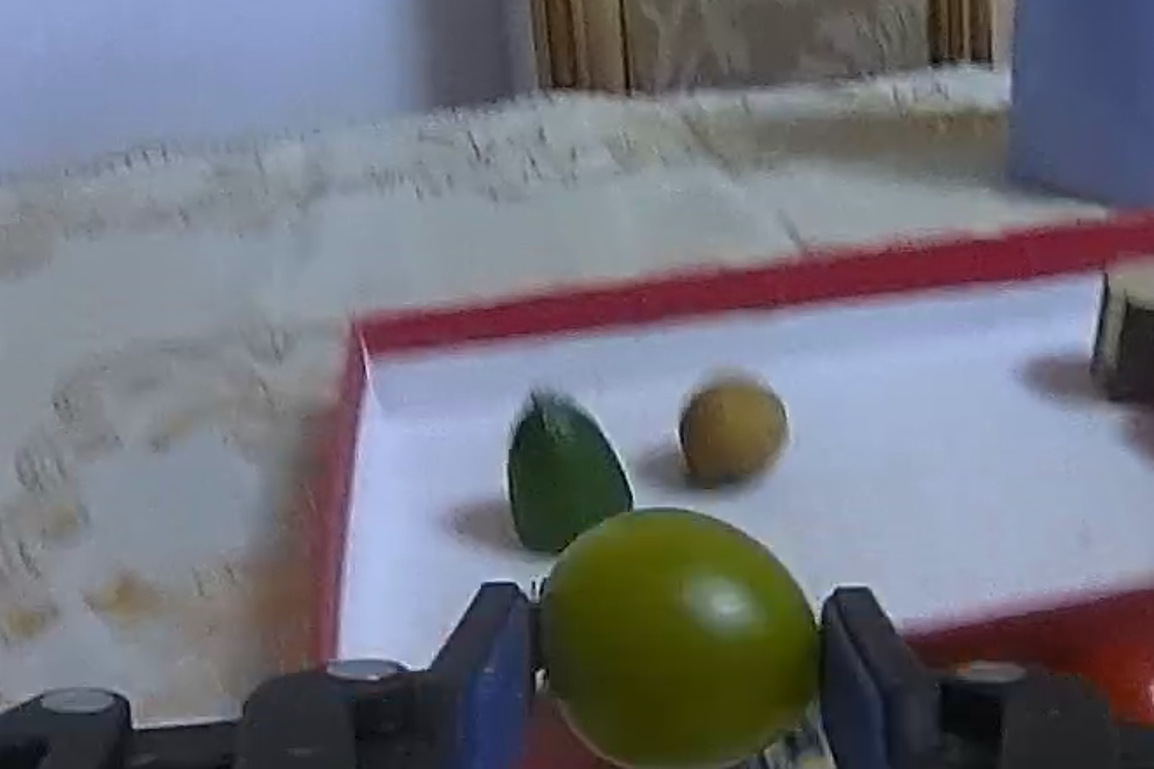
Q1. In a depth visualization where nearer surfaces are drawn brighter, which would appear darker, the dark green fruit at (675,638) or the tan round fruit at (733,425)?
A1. the tan round fruit

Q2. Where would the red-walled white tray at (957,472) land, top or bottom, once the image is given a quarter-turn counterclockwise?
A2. top

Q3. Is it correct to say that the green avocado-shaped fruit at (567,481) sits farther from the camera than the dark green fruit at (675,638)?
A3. yes

